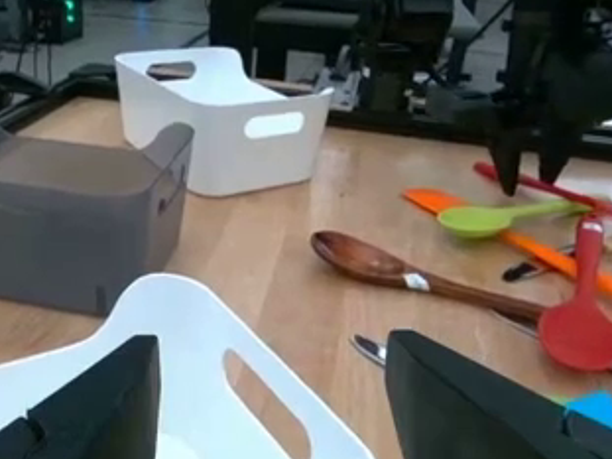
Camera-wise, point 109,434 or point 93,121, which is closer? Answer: point 109,434
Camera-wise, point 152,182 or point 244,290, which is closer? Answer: point 152,182
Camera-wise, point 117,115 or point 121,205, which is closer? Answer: point 121,205
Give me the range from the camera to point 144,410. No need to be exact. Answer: 0.09 metres
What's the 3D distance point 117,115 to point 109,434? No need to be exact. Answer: 0.67 metres
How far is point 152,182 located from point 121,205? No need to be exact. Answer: 0.02 metres
